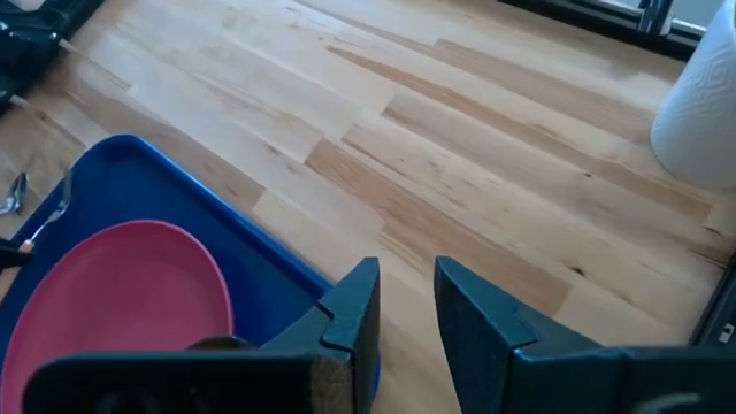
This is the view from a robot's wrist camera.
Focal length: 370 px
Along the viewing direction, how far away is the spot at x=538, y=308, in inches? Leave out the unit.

12.4

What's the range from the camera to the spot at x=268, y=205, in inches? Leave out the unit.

16.1

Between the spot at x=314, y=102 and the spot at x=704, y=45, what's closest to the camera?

spot at x=704, y=45

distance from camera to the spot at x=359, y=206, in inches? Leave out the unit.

15.1

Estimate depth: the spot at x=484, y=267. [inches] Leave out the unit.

13.2

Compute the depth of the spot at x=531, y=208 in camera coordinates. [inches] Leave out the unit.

13.4

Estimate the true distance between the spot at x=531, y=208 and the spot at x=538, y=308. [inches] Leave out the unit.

3.5

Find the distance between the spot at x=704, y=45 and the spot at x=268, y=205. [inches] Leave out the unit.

15.2

